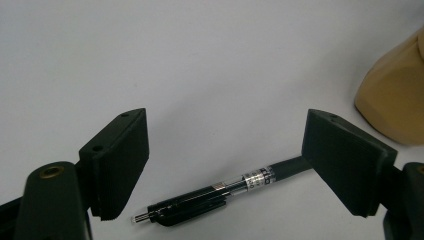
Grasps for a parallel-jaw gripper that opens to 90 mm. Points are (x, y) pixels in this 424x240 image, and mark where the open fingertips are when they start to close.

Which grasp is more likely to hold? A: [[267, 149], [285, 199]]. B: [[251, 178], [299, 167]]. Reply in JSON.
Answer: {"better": "A", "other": "too_narrow"}

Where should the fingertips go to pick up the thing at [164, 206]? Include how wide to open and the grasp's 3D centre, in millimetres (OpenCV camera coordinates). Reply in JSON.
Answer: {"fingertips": [[243, 158], [271, 202]], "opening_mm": 35, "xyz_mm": [32, 42, 154]}

